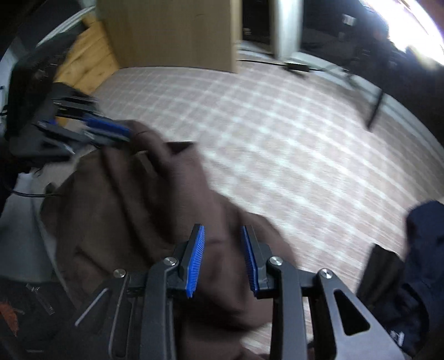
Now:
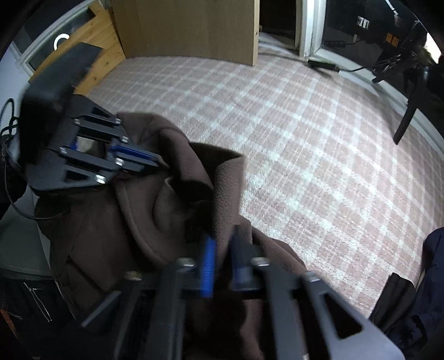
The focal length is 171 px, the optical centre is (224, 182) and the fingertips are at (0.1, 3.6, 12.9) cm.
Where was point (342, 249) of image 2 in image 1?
[319, 222]
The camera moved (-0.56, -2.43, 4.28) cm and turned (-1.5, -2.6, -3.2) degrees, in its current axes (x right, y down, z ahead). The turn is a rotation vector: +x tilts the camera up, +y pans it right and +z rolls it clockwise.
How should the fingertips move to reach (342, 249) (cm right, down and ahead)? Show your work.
Match in image 1: (319, 222)
Lens distortion: too large to triangulate
Estimated depth ≈ 15.9 cm
Right of the camera ≈ 14.4 cm
Down from the camera ≈ 8.2 cm
From the fingertips = (right, down, depth) - fingertips = (14.4, 8.2, 15.9) - (0.1, 3.6, 12.9) = (14.3, 4.6, 3.0) cm
If I closed now, would that point be between the fingertips? no
